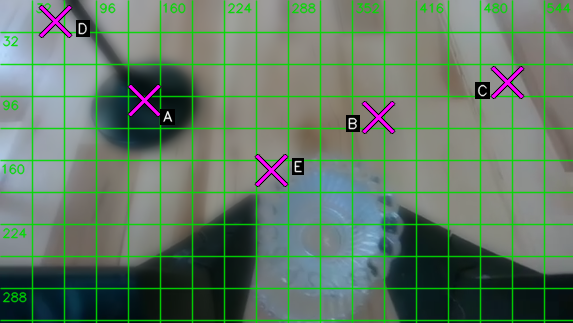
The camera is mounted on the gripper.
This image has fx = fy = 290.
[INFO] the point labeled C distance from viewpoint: 20.6 cm
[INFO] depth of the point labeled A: 18.4 cm
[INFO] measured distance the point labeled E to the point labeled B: 8.1 cm
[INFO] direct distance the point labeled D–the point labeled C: 35.9 cm
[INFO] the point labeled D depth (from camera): 24.0 cm
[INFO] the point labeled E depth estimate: 18.0 cm
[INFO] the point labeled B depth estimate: 19.5 cm
